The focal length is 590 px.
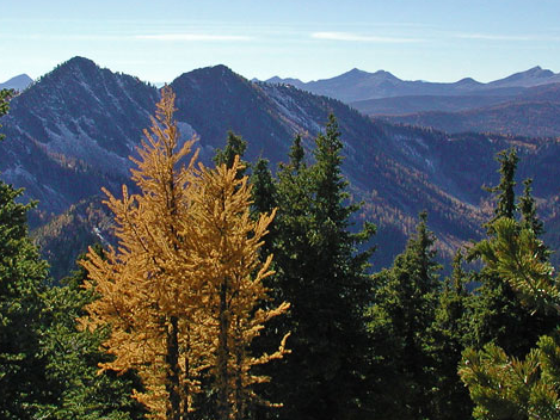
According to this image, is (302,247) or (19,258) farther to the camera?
(302,247)

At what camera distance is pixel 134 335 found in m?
13.3

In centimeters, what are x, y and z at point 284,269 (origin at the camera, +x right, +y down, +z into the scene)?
(15, 195, 1925)

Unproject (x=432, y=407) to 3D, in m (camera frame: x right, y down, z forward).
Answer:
(8.91, 11.55, 34.34)

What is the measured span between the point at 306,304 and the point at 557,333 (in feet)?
43.2

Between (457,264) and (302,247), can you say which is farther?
(457,264)

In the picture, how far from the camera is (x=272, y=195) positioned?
22770mm

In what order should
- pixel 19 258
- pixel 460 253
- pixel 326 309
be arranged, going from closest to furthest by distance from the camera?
pixel 19 258 → pixel 326 309 → pixel 460 253

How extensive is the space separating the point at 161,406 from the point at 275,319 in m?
6.06

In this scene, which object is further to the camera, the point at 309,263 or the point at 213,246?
the point at 309,263

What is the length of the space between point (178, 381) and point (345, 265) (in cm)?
767

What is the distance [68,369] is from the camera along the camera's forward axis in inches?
449

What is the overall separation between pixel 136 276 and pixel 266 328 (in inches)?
262

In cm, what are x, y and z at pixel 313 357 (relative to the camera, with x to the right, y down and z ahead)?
(103, 457, 1809)

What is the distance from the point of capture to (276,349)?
1838 cm

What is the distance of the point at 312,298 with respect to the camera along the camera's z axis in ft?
61.3

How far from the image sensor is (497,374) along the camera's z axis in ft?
18.1

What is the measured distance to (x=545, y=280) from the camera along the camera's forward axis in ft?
17.3

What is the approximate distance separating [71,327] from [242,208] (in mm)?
6308

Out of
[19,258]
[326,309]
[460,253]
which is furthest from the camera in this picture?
[460,253]

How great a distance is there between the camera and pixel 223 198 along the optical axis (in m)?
13.9

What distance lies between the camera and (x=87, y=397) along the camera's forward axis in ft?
46.2

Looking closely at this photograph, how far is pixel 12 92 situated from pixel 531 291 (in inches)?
399
